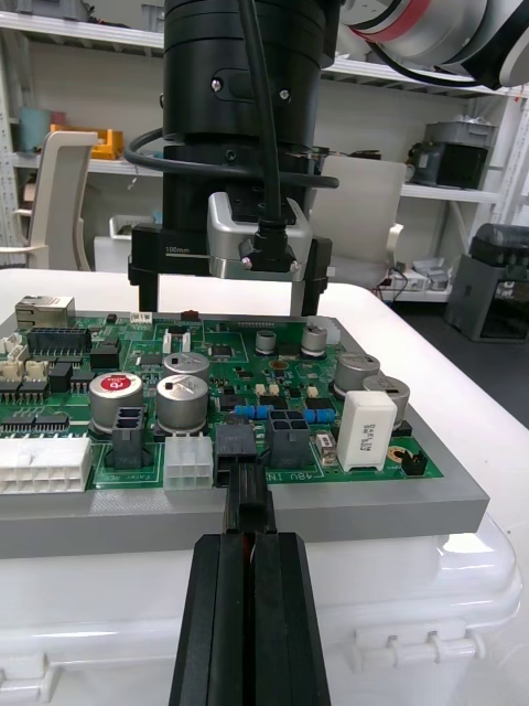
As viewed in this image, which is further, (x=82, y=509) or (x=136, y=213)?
(x=136, y=213)

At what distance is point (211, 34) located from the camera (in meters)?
0.201

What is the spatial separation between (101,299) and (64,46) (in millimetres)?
2455

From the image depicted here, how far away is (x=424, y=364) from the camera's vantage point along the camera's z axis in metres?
0.585

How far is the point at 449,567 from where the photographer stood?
153 mm

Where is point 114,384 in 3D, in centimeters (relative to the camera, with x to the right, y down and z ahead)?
(-5.2, 1.2, 15.4)

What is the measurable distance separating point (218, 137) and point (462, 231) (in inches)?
121.15

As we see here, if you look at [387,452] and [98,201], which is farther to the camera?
[98,201]

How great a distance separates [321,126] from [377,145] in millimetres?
399

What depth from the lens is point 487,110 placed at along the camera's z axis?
2.709 metres

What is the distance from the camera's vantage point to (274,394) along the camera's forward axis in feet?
0.610

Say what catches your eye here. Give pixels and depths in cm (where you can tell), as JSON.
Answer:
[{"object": "green circuit board", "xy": [133, 484], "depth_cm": 13.2}, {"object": "black header", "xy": [236, 445], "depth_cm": 13.4}, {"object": "wire harness", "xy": [254, 525]}]

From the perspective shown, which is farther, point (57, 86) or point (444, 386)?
point (57, 86)

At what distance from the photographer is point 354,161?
221.5 centimetres

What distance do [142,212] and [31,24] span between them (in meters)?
0.997

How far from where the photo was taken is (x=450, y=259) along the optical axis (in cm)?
300.2

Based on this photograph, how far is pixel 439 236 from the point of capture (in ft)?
10.189

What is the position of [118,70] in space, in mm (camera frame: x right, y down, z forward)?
(-811, -1604, 2438)
